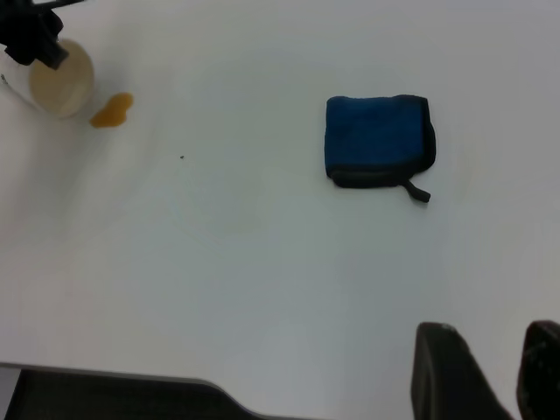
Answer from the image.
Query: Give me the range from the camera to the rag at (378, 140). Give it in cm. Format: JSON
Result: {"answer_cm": 57.5}
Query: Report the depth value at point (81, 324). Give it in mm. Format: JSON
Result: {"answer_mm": 499}
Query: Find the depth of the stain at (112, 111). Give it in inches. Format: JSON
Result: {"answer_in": 25.1}
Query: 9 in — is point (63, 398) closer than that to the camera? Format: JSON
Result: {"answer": false}
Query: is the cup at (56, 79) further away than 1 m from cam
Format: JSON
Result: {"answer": false}
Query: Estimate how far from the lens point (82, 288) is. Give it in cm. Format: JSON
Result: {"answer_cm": 51.9}
